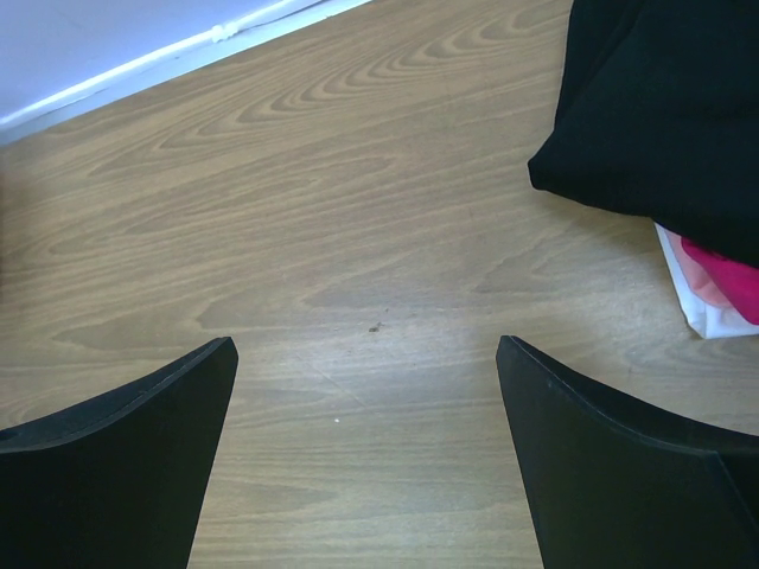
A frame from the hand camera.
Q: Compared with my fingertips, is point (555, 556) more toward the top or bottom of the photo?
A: Point (555, 556) is closer to the bottom edge than the fingertips.
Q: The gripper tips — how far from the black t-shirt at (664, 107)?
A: About 17.9 centimetres straight-line.
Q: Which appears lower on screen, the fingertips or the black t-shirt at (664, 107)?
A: The fingertips are lower in the photo.
